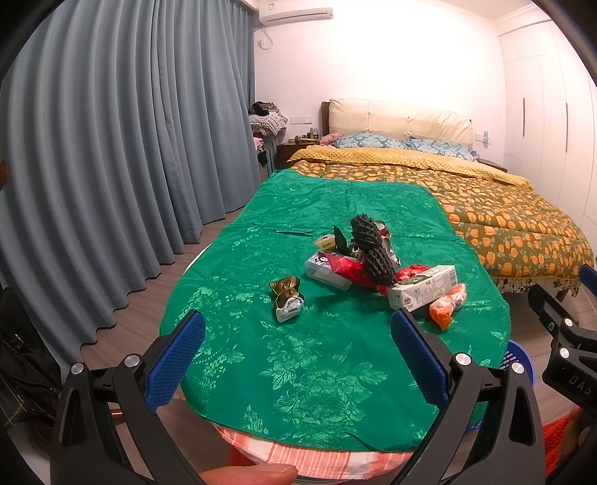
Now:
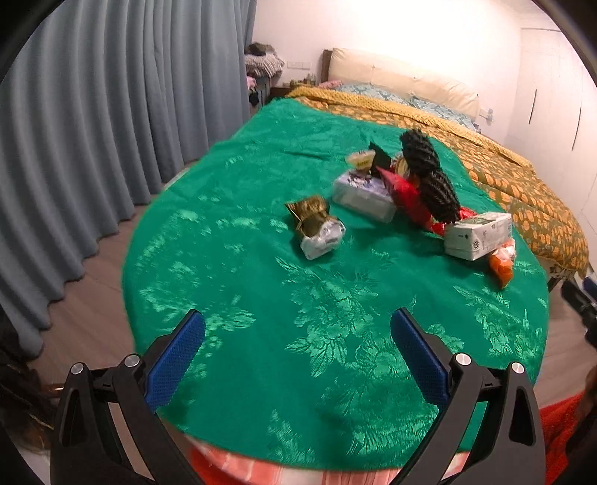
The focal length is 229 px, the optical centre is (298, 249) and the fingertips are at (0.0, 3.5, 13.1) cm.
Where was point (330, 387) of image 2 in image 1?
[283, 395]
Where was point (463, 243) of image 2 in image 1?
[397, 301]
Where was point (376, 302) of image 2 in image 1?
[320, 348]
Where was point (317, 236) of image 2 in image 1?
[283, 307]
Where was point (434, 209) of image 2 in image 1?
[372, 279]
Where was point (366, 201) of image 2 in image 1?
[328, 275]
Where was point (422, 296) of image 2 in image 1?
[356, 343]
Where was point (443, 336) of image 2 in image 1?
[368, 370]
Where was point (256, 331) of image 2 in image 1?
[244, 363]
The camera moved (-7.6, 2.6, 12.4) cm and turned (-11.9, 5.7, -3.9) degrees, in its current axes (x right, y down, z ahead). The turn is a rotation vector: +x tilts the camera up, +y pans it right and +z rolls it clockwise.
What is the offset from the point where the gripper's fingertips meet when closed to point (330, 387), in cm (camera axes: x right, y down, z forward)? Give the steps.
Same point in image 1: (283, 395)
Lens distortion: too large to triangulate
Depth by eye ≈ 13.6 cm
Right of the camera ≈ 2.2 cm
Down from the camera ≈ 9.4 cm
From the fingertips = (right, down, depth) - fingertips = (2.2, 9.4, 13.6) - (0.0, 3.5, 13.1) = (2.2, 5.9, 0.5) cm
Would closing now pinch that exact spot? no
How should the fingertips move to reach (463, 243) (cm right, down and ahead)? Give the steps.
Same point in image 1: (397, 301)
Lens distortion: too large to triangulate
Depth by eye ≈ 21.0 cm
Right of the camera ≈ 18.8 cm
Down from the camera ≈ -0.8 cm
From the fingertips = (right, down, depth) - fingertips = (18.8, -0.8, 21.0) - (0.0, 3.5, 13.1) = (18.8, -4.3, 7.9) cm
Would closing now pinch that exact spot? no
